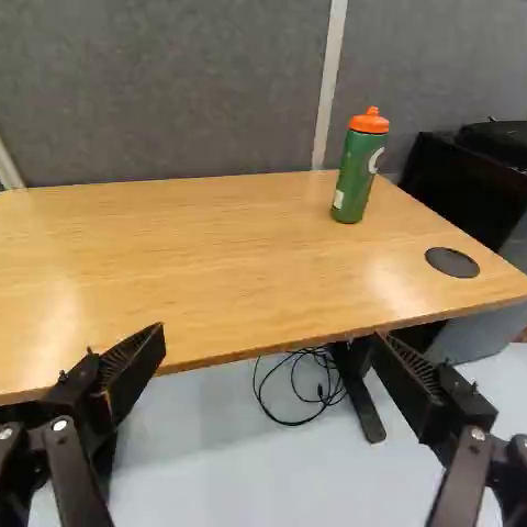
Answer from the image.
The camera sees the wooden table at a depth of 491mm.
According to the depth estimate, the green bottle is 512mm from the camera.
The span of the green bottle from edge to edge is 72mm.
